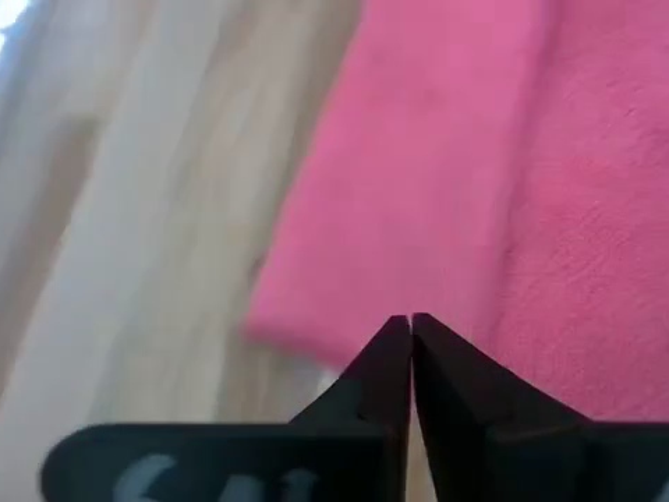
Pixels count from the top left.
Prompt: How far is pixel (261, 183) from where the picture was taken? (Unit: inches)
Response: 7.4 inches or so.

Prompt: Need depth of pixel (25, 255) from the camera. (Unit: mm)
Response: Pixel (25, 255) sits about 210 millimetres away.

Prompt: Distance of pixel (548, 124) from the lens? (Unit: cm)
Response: It's roughly 16.2 centimetres from the lens.

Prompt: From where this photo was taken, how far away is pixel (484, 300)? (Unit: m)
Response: I'd say 0.149 metres.

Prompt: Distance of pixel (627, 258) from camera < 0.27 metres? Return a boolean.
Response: True

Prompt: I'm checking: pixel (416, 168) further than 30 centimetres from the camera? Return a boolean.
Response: False

